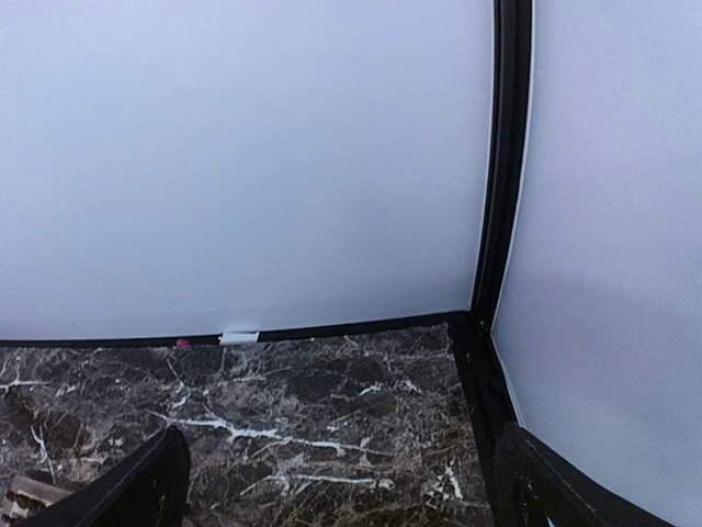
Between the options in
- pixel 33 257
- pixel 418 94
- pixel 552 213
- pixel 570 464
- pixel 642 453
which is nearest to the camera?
pixel 570 464

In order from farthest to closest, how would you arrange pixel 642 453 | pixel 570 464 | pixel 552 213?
pixel 552 213
pixel 642 453
pixel 570 464

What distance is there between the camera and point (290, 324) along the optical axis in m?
0.56

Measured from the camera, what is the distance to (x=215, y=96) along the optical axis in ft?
1.15

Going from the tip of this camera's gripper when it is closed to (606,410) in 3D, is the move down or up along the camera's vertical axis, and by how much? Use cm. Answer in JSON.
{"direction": "down", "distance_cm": 6.8}

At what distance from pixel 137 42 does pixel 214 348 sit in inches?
16.43

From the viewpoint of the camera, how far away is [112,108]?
1.135 ft

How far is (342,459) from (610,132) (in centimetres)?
28.2

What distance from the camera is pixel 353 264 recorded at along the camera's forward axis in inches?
19.37

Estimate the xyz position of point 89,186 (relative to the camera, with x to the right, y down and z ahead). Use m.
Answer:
(-0.324, -0.100, 0.403)

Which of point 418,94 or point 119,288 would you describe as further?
point 119,288

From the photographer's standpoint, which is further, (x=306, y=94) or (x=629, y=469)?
(x=306, y=94)

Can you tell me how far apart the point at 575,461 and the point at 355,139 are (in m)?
0.40

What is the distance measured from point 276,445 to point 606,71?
0.48 metres

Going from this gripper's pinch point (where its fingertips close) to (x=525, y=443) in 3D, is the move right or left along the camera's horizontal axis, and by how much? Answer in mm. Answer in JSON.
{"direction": "right", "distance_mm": 45}

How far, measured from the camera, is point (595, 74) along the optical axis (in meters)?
0.22

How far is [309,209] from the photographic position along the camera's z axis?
1.446 ft

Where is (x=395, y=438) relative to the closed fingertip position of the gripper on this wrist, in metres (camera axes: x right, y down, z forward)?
(0.061, 0.143, 0.295)

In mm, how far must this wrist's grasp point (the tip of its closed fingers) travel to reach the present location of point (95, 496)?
63

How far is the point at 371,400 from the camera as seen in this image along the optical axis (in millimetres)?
434

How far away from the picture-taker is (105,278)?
496 mm

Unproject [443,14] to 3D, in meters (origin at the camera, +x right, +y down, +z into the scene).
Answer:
(0.101, -0.245, 0.305)

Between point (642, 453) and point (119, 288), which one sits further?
point (119, 288)

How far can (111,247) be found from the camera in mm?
463

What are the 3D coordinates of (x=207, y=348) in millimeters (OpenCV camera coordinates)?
(-197, 125, 525)

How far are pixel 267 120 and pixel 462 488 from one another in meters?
0.44

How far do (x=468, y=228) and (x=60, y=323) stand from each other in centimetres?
70.5
